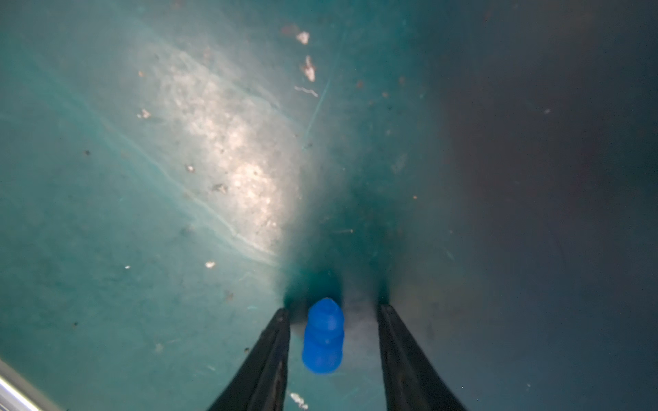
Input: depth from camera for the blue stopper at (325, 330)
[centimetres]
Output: 8.6
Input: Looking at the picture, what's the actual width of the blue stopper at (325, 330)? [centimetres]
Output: 1.5
